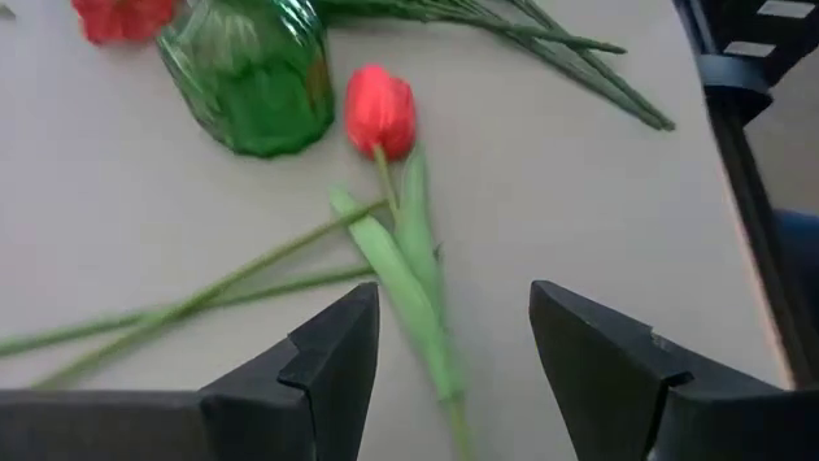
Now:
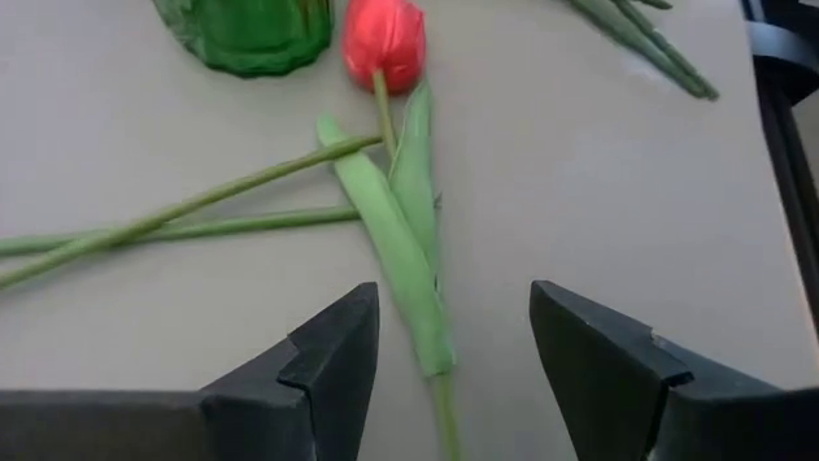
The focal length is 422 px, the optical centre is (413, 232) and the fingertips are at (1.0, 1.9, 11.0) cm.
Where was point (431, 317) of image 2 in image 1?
[440, 349]
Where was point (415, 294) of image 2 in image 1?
[425, 331]
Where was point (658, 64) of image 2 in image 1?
[620, 103]
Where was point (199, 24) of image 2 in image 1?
[226, 120]
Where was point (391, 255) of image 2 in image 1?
[401, 298]
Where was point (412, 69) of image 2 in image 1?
[406, 139]
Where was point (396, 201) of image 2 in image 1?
[401, 254]
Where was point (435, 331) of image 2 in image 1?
[445, 361]
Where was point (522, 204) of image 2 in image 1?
[512, 243]
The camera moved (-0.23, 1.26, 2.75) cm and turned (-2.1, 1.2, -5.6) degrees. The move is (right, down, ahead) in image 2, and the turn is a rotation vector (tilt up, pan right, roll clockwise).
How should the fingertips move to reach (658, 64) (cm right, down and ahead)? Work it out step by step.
Match in image 1: (620, 103)
Lens distortion: small
With the camera's turn undone = (620, 103) rotated by (2.1, -1.2, 5.6) degrees = (624, 108)
Disparity in y = 108 - 64 = 44 px
Pixels from centre = 108 - 232 = -124 px
Depth = (focal length * move down - pixels from centre * move ahead) / disparity = (422 * 1.26 - (-124) * 2.75) / 44 = (531.72 - (-341)) / 44 = 872.72 / 44 = 19.8 cm
Right of the camera ~ 11.7 cm
Down from the camera ~ -8.0 cm
From the fingertips = (right, down, depth) - fingertips = (11.7, -8.0, 19.8) - (1.0, 1.9, 11.0) = (10.7, -9.9, 8.8) cm
Between the fingers? no
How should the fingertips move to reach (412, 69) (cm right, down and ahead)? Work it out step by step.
Match in image 1: (406, 139)
Lens distortion: small
With the camera's turn undone = (406, 139) rotated by (2.1, -1.2, 5.6) degrees = (407, 122)
Disparity in y = 122 - 69 = 53 px
Pixels from centre = 122 - 232 = -110 px
Depth = (focal length * move down - pixels from centre * move ahead) / disparity = (422 * 1.26 - (-110) * 2.75) / 53 = (531.72 - (-302.5)) / 53 = 834.22 / 53 = 15.7 cm
Right of the camera = (x - centre x) * depth / focal length = (412 - 413) * 15.7 / 422 = 0.0 cm
Down from the camera = (y - centre y) * depth / focal length = (69 - 232) * 15.7 / 422 = -6.1 cm
From the fingertips = (right, down, depth) - fingertips = (0.0, -6.1, 15.7) - (1.0, 1.9, 11.0) = (-1.0, -8.0, 4.7) cm
Between the fingers? no
